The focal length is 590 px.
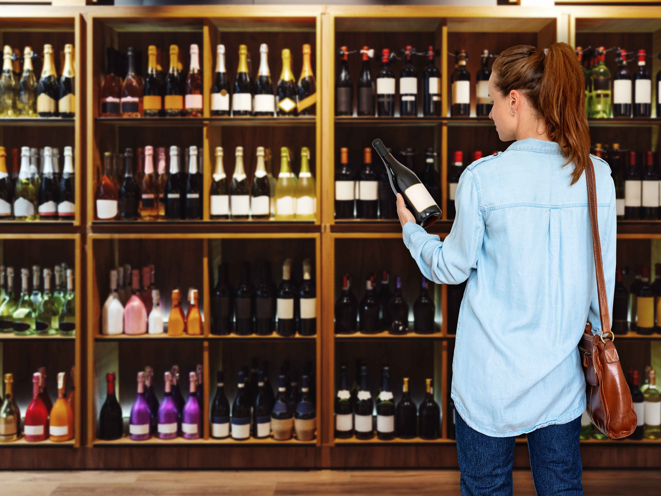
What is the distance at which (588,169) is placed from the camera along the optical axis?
117cm

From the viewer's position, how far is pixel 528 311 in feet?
3.80

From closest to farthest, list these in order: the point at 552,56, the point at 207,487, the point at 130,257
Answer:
the point at 552,56 → the point at 207,487 → the point at 130,257

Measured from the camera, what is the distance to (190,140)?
9.33 feet

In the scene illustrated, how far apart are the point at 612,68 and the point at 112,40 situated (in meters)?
2.37

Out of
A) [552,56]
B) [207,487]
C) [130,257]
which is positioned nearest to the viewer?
[552,56]

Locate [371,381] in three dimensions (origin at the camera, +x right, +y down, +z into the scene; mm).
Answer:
(198, 648, 2848)

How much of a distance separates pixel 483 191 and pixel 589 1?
1860 millimetres

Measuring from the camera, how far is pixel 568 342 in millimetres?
1196

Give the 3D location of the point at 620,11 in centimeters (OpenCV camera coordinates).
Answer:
(123, -100, 252)

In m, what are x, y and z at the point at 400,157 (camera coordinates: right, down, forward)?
(0.31, -0.41, 2.65)

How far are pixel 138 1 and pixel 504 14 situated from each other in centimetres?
164

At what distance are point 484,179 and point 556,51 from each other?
0.92ft

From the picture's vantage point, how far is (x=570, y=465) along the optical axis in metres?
1.22

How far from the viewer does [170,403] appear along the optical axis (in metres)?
2.59

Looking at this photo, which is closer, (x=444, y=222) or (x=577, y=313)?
(x=577, y=313)

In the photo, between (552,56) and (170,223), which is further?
(170,223)

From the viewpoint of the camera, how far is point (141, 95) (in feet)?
8.70

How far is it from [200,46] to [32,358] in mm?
1724

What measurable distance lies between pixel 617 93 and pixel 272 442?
212 cm

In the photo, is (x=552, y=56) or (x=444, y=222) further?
(x=444, y=222)

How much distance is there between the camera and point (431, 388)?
9.02 ft

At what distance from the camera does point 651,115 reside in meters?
2.65
